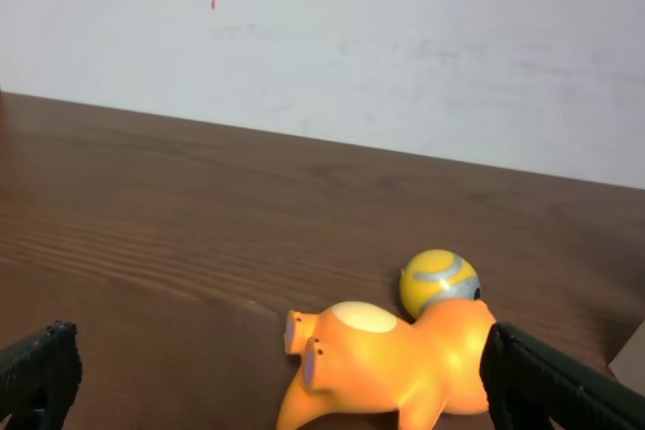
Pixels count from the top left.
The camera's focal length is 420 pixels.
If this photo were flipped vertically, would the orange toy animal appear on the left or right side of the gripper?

right

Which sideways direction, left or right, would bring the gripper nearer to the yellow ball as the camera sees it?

right

